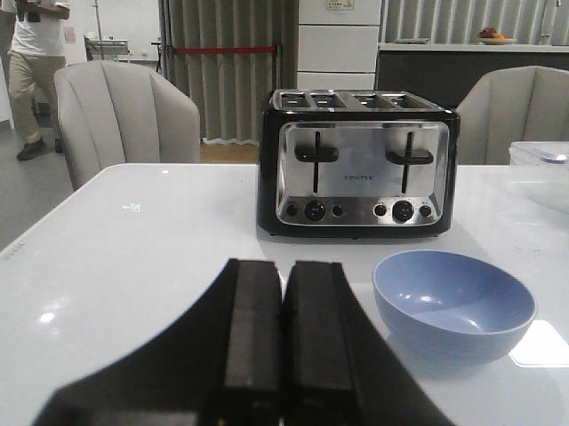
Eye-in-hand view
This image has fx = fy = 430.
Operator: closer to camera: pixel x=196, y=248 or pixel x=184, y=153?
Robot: Pixel x=196, y=248
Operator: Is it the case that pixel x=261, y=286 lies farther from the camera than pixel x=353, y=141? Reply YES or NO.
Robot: NO
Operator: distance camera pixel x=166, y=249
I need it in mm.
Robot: About 557 mm
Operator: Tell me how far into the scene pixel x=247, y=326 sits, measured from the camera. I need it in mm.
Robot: About 87 mm
